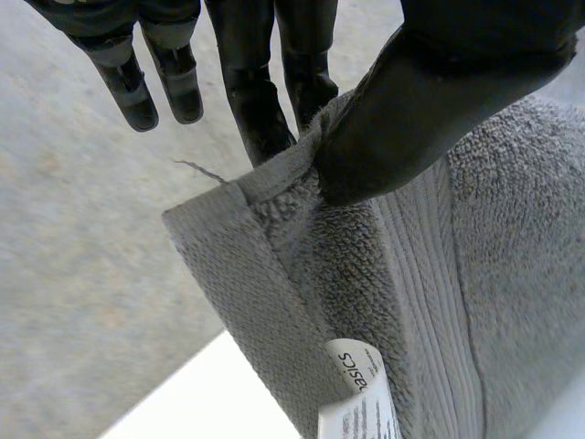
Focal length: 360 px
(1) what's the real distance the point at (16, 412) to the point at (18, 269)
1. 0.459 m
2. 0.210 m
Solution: 2. 0.210 m
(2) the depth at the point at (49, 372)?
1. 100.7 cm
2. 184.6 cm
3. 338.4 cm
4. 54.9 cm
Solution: 4. 54.9 cm
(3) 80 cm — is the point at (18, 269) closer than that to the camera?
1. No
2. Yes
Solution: 2. Yes
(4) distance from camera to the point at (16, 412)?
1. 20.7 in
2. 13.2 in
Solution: 1. 20.7 in
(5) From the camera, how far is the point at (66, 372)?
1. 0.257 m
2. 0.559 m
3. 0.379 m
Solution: 2. 0.559 m
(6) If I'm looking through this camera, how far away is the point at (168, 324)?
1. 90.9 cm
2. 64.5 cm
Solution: 2. 64.5 cm
